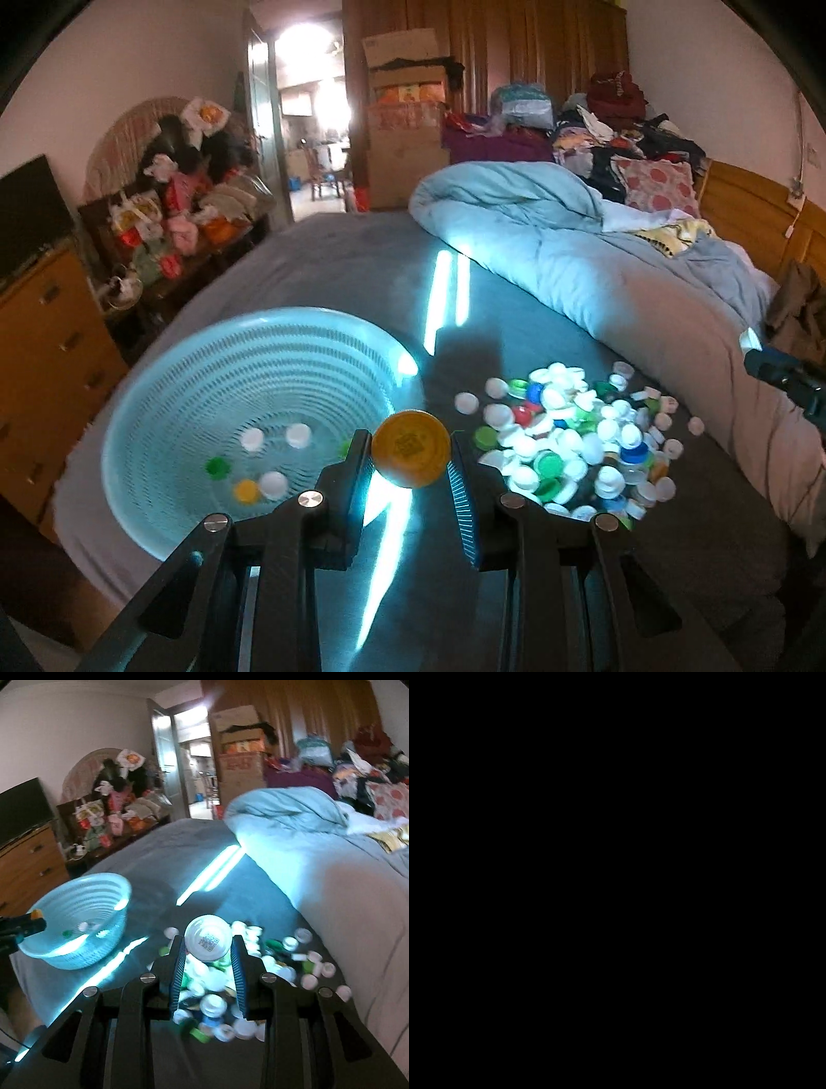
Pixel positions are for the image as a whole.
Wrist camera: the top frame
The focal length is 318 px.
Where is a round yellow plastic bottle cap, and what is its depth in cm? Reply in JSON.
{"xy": [411, 449], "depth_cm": 11.0}
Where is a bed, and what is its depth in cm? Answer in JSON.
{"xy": [336, 259], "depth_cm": 81.7}
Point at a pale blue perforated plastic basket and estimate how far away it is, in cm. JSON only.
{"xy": [217, 357], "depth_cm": 37.5}
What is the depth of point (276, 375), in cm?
41.5
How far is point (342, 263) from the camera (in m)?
0.79
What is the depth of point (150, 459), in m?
0.25
